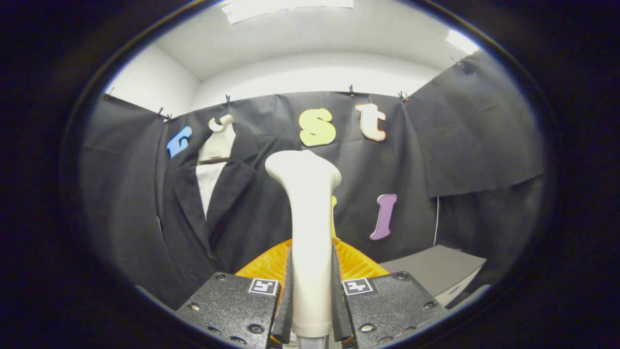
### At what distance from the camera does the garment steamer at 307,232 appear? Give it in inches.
4.5 inches

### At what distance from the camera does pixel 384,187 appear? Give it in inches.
31.9 inches

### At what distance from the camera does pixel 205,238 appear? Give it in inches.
9.3 inches

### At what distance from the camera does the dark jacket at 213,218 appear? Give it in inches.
9.7 inches

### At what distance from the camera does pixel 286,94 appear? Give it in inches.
34.1 inches

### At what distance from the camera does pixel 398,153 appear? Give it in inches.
32.8 inches

